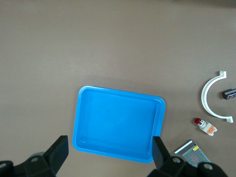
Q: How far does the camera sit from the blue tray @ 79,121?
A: Approx. 56.5 centimeters.
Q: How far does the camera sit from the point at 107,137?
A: Approx. 58.2 centimeters.
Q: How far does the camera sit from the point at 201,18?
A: Approx. 53.6 centimeters.
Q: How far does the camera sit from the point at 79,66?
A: Approx. 57.2 centimeters.
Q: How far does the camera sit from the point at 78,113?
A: Approx. 55.6 centimeters.
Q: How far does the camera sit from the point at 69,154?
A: Approx. 59.8 centimeters.
